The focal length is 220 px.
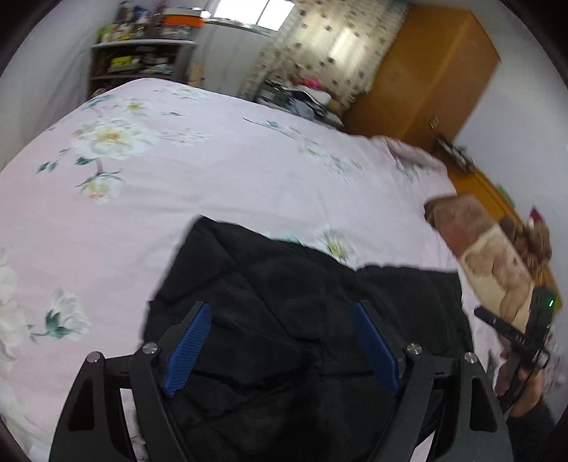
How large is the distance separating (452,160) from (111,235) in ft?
5.877

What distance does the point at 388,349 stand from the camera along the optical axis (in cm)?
7.1

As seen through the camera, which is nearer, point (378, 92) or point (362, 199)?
point (362, 199)

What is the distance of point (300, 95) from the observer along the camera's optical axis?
1318 mm

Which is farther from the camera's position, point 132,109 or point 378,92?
point 378,92

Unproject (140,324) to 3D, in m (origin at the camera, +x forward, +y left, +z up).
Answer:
(0.185, 0.148, -0.084)

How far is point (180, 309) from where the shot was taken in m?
0.183

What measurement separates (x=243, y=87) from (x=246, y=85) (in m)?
0.035

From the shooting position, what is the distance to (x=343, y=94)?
1.486 meters

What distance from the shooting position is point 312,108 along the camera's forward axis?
1.347 meters

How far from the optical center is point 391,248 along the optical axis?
1.594ft

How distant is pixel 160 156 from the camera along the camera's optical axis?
13.92 inches

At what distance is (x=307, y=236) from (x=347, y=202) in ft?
0.697

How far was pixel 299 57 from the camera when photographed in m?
1.245

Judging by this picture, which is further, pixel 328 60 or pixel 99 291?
pixel 328 60

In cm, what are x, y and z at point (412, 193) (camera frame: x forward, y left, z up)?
(91.7, -65.4, 25.2)

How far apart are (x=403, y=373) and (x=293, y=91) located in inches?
67.43

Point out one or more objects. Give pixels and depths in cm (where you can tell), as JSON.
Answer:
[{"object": "black quilted garment", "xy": [302, 320]}, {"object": "pink floral bedsheet", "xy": [178, 185], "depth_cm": 33.1}]
